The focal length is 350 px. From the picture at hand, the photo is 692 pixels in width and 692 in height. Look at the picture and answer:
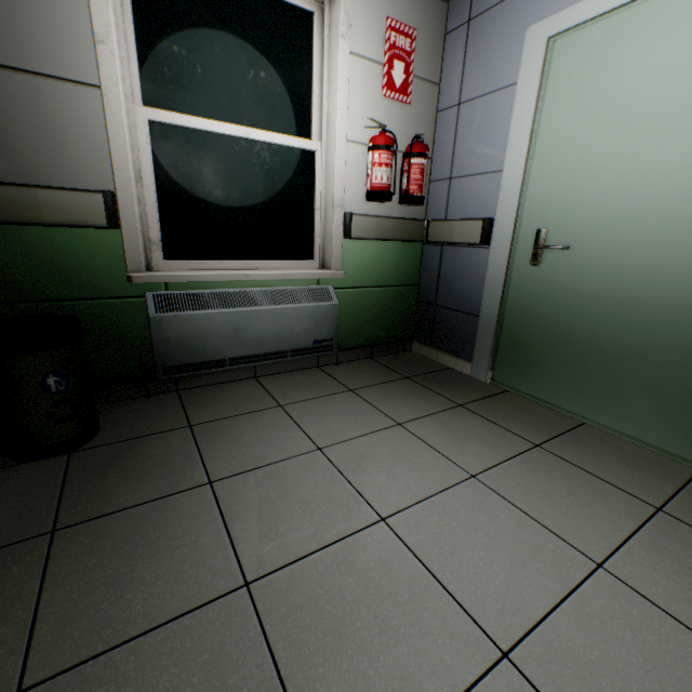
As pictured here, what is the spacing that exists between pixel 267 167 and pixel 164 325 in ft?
3.95

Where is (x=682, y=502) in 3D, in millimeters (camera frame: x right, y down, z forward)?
(1389, 644, 1427)

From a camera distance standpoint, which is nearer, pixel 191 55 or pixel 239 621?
pixel 239 621

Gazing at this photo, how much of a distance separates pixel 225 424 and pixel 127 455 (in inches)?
17.9

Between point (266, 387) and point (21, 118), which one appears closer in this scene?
point (21, 118)

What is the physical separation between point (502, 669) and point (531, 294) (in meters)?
1.93

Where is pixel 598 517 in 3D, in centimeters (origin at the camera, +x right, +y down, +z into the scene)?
(97, 66, 133)

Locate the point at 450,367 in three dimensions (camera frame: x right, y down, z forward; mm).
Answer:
(857, 173, 2842)

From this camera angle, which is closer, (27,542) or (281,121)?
(27,542)

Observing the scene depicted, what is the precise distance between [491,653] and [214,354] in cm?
188

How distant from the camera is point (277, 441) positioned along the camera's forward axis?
5.63ft

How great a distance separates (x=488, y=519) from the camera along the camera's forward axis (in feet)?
4.24

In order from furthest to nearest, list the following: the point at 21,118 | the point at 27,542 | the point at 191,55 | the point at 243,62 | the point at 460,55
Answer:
1. the point at 460,55
2. the point at 243,62
3. the point at 191,55
4. the point at 21,118
5. the point at 27,542

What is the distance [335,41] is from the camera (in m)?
2.16

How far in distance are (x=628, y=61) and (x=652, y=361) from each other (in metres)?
1.46

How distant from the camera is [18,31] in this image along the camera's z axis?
57.7 inches

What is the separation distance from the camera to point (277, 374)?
99.7 inches

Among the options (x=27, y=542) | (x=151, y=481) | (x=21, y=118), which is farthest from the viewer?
(x=21, y=118)

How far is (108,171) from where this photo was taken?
174 centimetres

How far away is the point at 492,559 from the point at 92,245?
7.43 feet

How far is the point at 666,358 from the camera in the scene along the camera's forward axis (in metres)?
1.68

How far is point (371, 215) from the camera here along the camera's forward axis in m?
2.55

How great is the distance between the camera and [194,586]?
3.28ft
